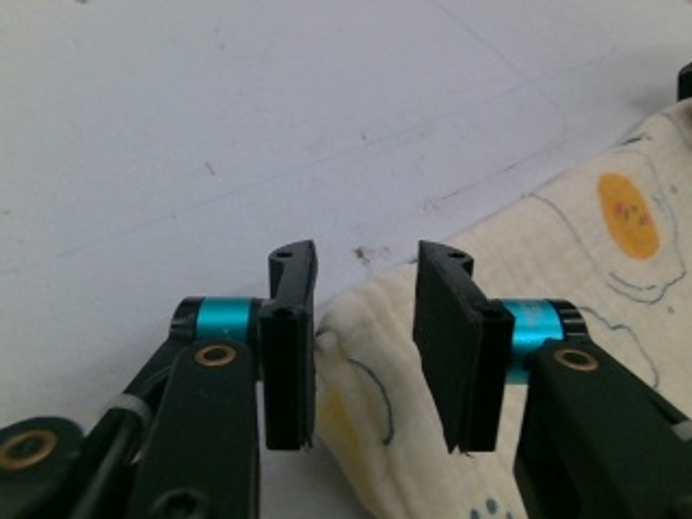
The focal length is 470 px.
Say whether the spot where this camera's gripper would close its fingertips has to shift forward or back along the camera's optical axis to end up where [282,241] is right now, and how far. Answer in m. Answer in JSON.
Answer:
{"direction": "forward", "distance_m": 0.033}

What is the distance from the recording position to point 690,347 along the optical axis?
17.8cm

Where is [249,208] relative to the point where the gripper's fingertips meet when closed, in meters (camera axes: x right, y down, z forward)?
(-0.035, -0.023, 0.036)

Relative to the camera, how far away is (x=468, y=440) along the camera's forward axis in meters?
0.076

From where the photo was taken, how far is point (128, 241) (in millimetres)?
128

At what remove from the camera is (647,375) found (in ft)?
0.525

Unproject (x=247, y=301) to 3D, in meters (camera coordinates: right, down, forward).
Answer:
(-0.017, 0.007, 0.081)

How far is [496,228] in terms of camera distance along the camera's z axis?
167 mm

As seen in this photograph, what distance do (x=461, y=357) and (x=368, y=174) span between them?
0.111 meters

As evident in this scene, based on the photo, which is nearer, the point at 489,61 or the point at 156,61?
the point at 156,61

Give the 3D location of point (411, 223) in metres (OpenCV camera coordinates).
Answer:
(0.023, -0.013, 0.169)

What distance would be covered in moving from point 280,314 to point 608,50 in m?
0.358

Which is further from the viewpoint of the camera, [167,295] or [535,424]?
[167,295]

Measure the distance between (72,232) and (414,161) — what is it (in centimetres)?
12.6

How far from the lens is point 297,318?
7.1 cm

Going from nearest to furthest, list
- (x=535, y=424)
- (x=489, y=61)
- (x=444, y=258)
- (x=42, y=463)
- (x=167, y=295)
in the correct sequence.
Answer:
1. (x=42, y=463)
2. (x=535, y=424)
3. (x=444, y=258)
4. (x=167, y=295)
5. (x=489, y=61)

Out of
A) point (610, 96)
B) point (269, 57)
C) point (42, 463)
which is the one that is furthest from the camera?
point (610, 96)

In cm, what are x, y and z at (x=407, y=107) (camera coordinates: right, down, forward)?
(2.7, -6.9, 21.2)

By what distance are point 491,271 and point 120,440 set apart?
121 mm

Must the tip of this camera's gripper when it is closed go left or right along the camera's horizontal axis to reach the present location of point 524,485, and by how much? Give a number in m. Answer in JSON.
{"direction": "right", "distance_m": 0.023}

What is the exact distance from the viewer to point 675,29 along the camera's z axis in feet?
1.357

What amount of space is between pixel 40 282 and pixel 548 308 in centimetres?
11.6

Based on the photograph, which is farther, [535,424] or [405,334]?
[405,334]

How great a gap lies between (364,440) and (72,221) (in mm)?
98

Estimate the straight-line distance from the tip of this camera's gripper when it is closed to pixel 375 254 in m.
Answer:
0.043

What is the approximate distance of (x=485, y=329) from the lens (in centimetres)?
7.2

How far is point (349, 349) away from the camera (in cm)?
9.7
